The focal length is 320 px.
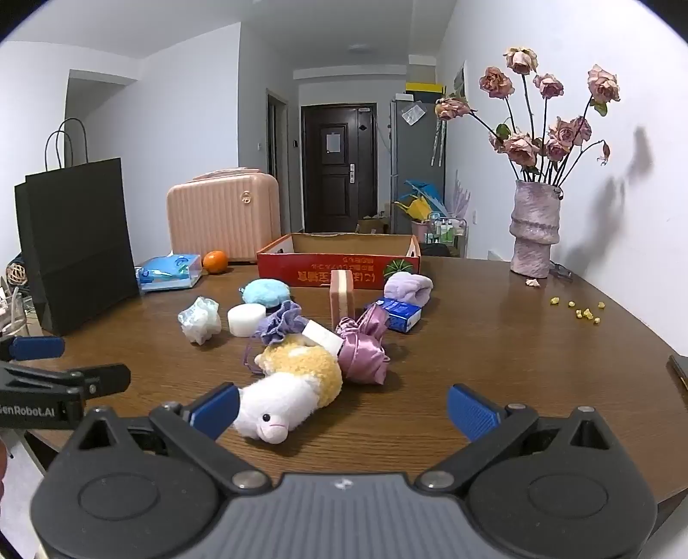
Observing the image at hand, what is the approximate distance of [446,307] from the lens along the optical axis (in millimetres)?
552

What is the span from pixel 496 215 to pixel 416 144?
178.3 centimetres

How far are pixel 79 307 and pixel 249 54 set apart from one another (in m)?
3.330

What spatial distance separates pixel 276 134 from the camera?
12.557 ft

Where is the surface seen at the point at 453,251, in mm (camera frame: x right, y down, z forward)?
(780, -421, 2203)

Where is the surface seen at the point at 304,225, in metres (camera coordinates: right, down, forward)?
(-0.670, -1.395, 5.118)

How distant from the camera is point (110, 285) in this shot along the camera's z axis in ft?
1.876

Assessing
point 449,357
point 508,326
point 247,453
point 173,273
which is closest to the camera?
point 247,453

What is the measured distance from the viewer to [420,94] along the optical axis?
2.719m

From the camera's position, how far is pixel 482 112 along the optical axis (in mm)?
1562

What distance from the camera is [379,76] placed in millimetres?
3924

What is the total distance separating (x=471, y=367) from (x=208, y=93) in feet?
10.986

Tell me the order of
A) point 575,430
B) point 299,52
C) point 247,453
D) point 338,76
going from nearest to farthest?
point 575,430 → point 247,453 → point 299,52 → point 338,76

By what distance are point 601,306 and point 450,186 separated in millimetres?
2514

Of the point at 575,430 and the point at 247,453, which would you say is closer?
the point at 575,430

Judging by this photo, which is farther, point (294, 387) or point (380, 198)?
point (380, 198)

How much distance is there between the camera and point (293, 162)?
4373mm

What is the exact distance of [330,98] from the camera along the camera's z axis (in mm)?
4197

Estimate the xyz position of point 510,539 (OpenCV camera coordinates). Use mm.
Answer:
(26, 36, 36)

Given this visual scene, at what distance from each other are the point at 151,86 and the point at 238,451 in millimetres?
3885

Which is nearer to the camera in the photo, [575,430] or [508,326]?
[575,430]

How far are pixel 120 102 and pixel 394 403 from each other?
423.1 centimetres

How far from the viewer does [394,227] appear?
3.325m
